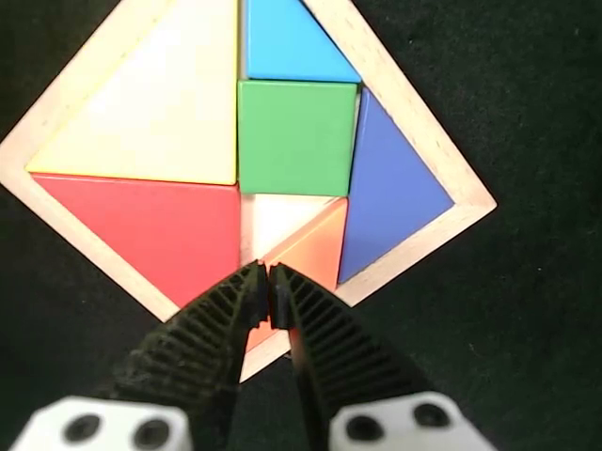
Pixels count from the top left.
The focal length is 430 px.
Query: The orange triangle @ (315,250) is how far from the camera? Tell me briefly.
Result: Along the camera's viewing axis, the orange triangle @ (315,250) is 0.147 m out.
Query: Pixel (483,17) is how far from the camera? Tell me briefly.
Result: Along the camera's viewing axis, pixel (483,17) is 0.127 m out.
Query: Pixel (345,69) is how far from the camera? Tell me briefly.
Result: Along the camera's viewing axis, pixel (345,69) is 0.127 m out.
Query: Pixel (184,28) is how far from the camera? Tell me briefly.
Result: Along the camera's viewing axis, pixel (184,28) is 0.125 m out.
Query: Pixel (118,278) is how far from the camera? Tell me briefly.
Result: Along the camera's viewing axis, pixel (118,278) is 0.156 m out.
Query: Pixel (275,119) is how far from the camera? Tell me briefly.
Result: Along the camera's viewing axis, pixel (275,119) is 0.131 m out.
